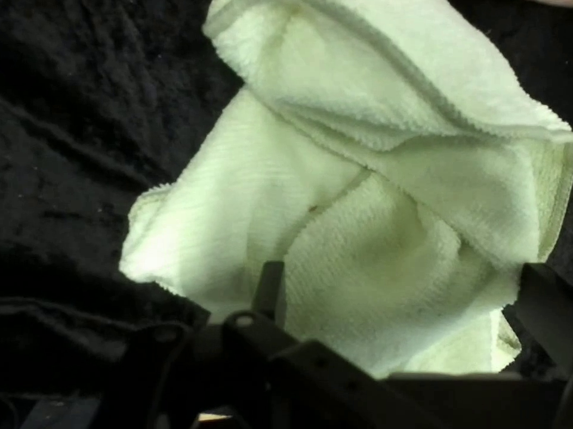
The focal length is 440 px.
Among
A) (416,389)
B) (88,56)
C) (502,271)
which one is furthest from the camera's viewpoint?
(88,56)

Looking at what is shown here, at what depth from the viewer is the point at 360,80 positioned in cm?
12.5

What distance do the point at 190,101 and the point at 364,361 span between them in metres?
0.121

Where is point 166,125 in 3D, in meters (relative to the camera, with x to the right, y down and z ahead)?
(-0.048, -0.036, 0.182)

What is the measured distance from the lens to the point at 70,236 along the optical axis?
0.193 metres

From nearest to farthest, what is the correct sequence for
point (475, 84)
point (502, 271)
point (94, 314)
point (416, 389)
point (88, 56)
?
point (416, 389) → point (475, 84) → point (502, 271) → point (88, 56) → point (94, 314)

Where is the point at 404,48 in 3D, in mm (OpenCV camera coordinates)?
(32, -46, 118)

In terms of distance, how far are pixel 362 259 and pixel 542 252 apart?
0.254 ft

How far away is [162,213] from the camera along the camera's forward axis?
15.1 cm

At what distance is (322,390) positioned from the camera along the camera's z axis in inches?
3.24

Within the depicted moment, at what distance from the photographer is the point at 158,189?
17.0 centimetres

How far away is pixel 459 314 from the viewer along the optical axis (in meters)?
0.151

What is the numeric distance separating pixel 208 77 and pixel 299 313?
99 millimetres

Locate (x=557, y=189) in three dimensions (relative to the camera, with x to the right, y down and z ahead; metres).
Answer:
(0.106, -0.010, 0.164)

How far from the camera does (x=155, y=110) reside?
18.0 centimetres

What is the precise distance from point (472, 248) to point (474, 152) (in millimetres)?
34

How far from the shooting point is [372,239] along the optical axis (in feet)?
0.523

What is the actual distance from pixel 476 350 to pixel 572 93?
0.123m

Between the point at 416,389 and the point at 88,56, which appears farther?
the point at 88,56

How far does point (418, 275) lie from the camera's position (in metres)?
0.150

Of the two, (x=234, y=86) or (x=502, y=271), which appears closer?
(x=502, y=271)

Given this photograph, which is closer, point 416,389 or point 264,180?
point 416,389

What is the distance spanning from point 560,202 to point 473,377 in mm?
106
